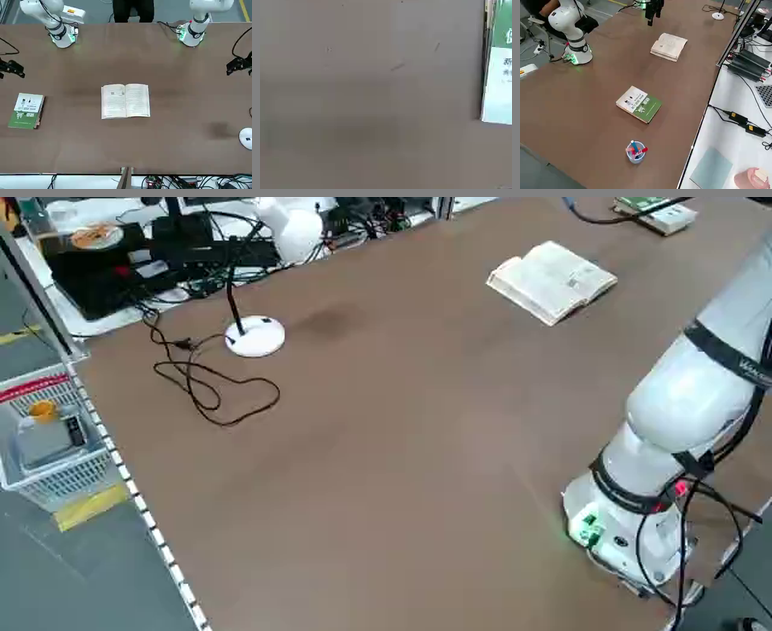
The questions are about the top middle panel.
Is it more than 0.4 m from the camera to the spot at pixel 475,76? Yes
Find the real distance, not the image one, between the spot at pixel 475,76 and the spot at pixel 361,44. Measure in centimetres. About 20.6 cm.
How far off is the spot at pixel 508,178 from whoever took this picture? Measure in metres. 0.609 m from the camera.
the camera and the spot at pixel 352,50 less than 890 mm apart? Yes
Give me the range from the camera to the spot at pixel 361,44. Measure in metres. 0.594 m.
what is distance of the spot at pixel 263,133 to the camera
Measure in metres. Roughly 0.643 m.
